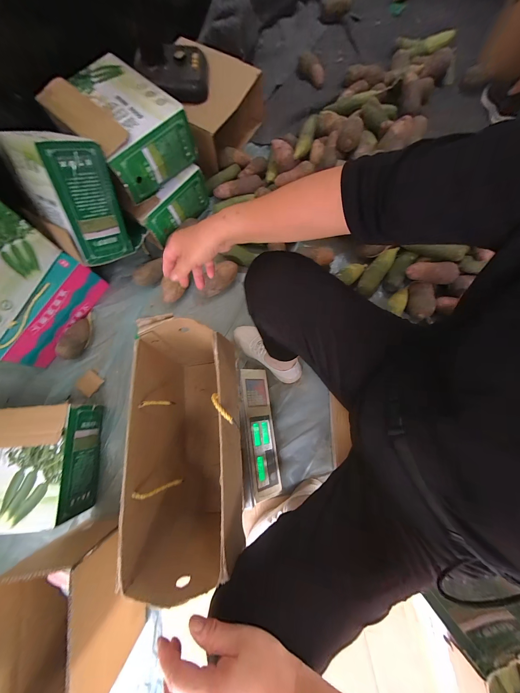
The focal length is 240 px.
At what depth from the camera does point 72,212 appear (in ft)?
1.986

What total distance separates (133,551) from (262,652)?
0.789 feet

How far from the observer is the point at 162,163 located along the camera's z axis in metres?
0.727

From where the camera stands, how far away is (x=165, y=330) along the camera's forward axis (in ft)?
1.443

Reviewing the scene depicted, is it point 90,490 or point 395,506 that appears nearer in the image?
point 395,506

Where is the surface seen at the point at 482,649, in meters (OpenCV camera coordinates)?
(0.360, 0.490, 0.395)

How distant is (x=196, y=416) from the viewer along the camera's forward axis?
0.612 m

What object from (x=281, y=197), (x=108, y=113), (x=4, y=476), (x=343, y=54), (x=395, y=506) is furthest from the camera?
(x=343, y=54)

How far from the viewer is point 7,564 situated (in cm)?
63.0

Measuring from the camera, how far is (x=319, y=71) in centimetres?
107.1

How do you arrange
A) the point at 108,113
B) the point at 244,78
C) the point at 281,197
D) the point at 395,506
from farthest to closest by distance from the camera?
the point at 244,78
the point at 108,113
the point at 395,506
the point at 281,197

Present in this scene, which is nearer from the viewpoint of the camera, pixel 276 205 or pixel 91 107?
pixel 276 205

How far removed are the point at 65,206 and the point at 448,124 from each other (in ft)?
4.883

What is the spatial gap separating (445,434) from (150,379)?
1.445 feet

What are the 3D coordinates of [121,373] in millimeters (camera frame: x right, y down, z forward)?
(-432, 85, 761)

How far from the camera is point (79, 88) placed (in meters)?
0.699

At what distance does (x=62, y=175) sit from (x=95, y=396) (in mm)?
579

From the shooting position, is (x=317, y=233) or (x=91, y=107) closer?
(x=317, y=233)

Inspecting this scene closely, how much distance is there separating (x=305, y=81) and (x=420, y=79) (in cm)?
47.7

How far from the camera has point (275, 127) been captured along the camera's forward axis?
1.069 metres

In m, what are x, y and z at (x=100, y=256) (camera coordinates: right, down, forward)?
(-0.455, -0.256, 0.695)

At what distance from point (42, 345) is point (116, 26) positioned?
43.26 inches

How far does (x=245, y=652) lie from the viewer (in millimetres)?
235
